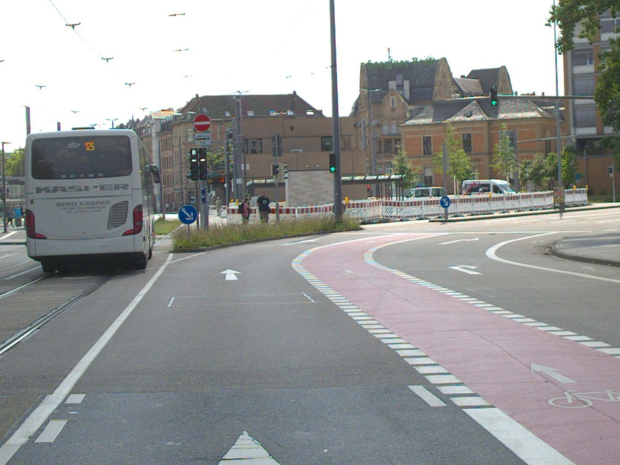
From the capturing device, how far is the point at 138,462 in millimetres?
8922

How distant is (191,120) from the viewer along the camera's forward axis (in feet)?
168

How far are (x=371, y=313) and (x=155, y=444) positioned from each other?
10542mm

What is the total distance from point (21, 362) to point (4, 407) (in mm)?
3605

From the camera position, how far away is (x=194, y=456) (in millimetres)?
9056

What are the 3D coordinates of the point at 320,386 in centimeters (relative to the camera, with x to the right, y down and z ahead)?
(9, 124, 1241)

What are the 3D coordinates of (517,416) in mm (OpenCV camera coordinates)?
(1409, 1246, 10468)

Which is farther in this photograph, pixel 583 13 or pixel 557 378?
pixel 583 13

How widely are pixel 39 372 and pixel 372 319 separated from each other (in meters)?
6.14

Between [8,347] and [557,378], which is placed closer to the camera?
[557,378]

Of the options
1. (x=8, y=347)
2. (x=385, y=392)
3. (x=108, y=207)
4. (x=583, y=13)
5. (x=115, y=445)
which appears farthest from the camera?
(x=583, y=13)

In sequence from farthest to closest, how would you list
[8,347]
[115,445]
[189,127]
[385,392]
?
[189,127] > [8,347] > [385,392] > [115,445]

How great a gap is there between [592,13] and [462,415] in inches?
1963

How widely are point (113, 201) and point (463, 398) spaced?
22648mm

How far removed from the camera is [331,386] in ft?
40.8

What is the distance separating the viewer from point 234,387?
12619mm

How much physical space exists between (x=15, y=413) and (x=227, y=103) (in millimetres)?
40731

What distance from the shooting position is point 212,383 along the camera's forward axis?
12.9 metres

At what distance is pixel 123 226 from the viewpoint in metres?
33.4

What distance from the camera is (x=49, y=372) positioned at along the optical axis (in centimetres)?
1412

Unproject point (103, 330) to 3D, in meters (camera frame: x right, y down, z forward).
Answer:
(-2.50, 1.18, 18.59)

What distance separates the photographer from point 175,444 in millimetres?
9496

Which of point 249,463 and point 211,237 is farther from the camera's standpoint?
point 211,237
